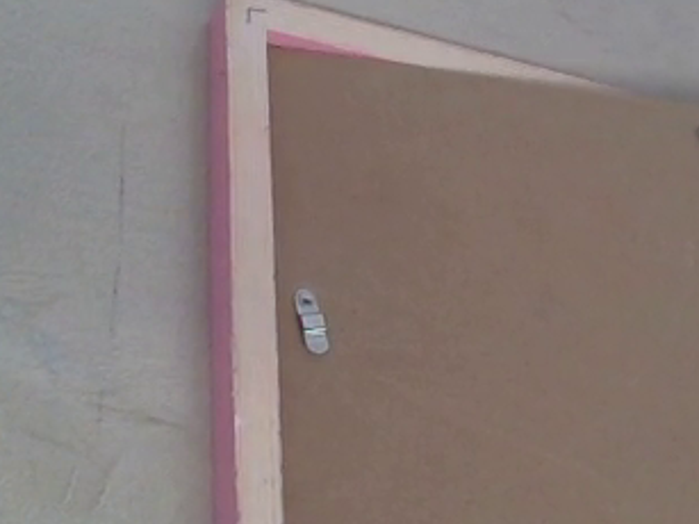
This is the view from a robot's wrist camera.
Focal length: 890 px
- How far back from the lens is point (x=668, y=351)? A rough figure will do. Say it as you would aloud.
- three hundred eighty-two millimetres
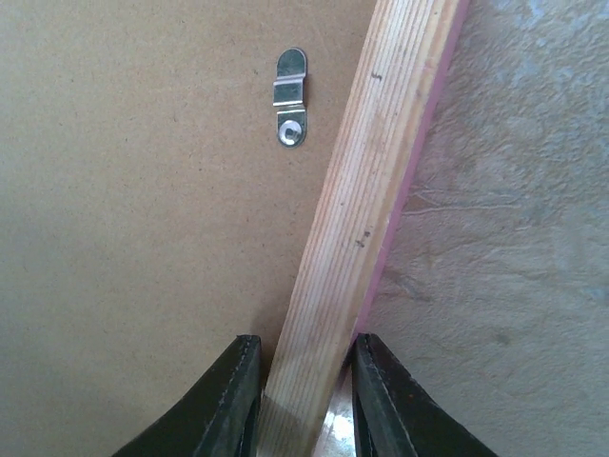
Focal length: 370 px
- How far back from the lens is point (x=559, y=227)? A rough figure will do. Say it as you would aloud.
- eighty-one millimetres
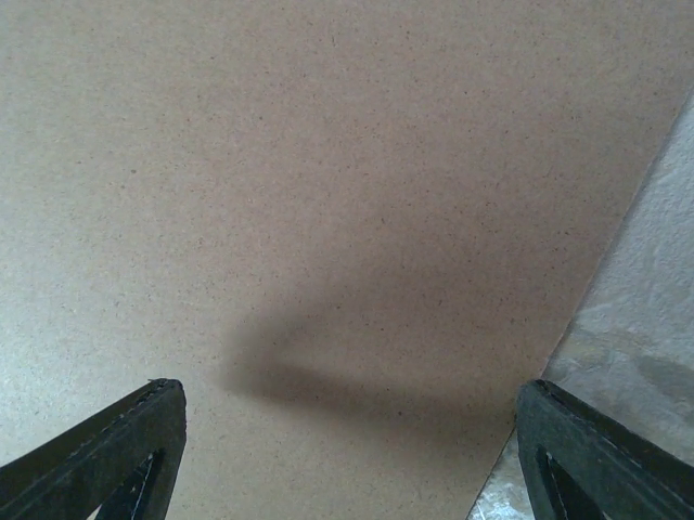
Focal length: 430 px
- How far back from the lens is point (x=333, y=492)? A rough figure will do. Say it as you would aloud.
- one hundred eleven millimetres
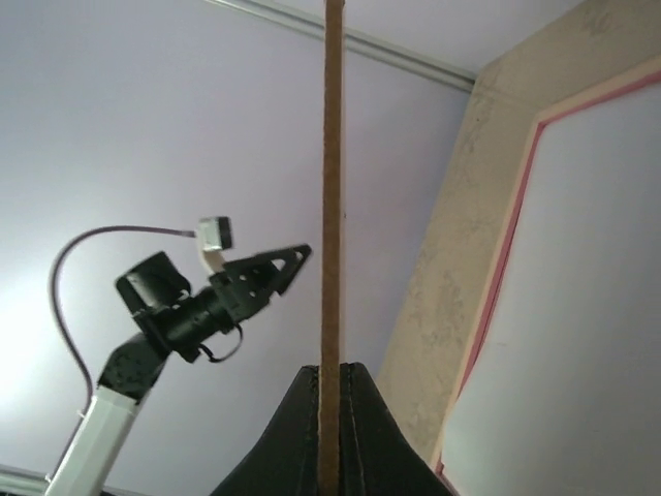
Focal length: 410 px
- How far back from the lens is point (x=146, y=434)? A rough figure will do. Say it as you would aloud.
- eight hundred twenty-three millimetres
